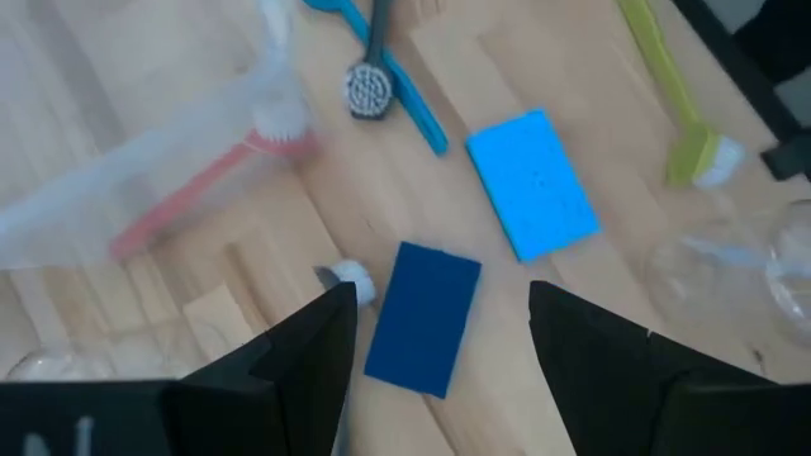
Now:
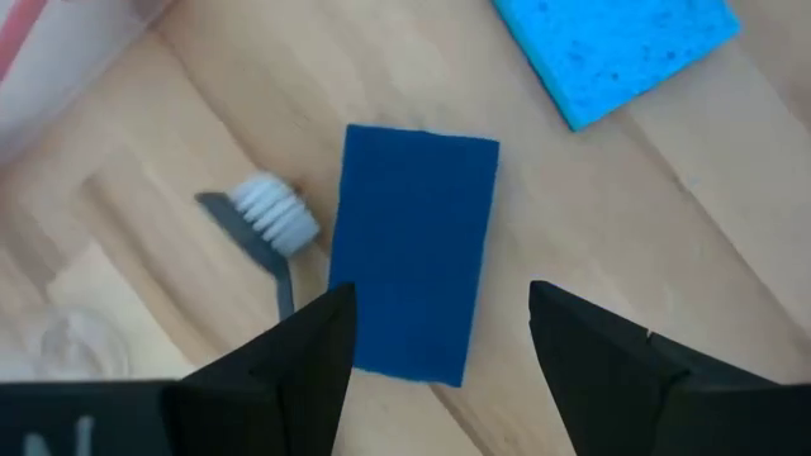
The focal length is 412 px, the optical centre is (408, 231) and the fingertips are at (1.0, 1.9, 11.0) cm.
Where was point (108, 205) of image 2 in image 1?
[240, 262]
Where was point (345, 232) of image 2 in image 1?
[390, 301]
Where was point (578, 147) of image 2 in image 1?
[522, 272]
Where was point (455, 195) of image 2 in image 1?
[455, 289]
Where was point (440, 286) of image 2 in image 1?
[440, 338]
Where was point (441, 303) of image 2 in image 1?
[439, 347]
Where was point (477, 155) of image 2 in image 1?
[469, 268]
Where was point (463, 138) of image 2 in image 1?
[463, 259]
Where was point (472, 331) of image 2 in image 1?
[453, 367]
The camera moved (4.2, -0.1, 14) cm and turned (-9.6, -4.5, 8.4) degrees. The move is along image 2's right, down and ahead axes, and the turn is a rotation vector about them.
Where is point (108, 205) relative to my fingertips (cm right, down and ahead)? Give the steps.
Same point in image 1: (240, 262)
Lens distortion: small
Without the rotation = (240, 262) rotated by (9.6, 4.5, -8.4) degrees = (278, 214)
Disparity in x = 278 - 108 = 170 px
Pixels from centre = 278 - 408 = -130 px
Depth = (focal length * move right - pixels from centre * move ahead) / disparity = (412 * 4.2 - (-130) * 14) / 170 = (1730.4 - (-1820)) / 170 = 3550.4 / 170 = 20.9 cm
Right of the camera ≈ -15.5 cm
Down from the camera ≈ -1.3 cm
Offset = (right, down, depth) - fingertips = (-15.5, -1.3, 20.9) - (1.0, 1.9, 11.0) = (-16.5, -3.2, 9.9) cm
Is that point where the fingertips would close? no
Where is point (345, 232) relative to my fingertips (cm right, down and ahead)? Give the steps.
Same point in image 1: (390, 301)
Lens distortion: small
Without the rotation = (390, 301) rotated by (9.6, 4.5, -8.4) degrees = (428, 231)
Disparity in x = 428 - 345 = 83 px
Pixels from centre = 428 - 408 = 20 px
Depth = (focal length * move right - pixels from centre * move ahead) / disparity = (412 * 4.2 - 20 * 14) / 83 = (1730.4 - 280) / 83 = 1450.4 / 83 = 17.5 cm
Right of the camera = (x - centre x) * depth / focal length = (345 - 408) * 17.5 / 412 = -2.7 cm
Down from the camera = (y - centre y) * depth / focal length = (232 - 231) * 17.5 / 412 = 0.0 cm
Offset = (right, down, depth) - fingertips = (-2.7, 0.0, 17.5) - (1.0, 1.9, 11.0) = (-3.7, -1.9, 6.5) cm
Is that point where the fingertips would close? no
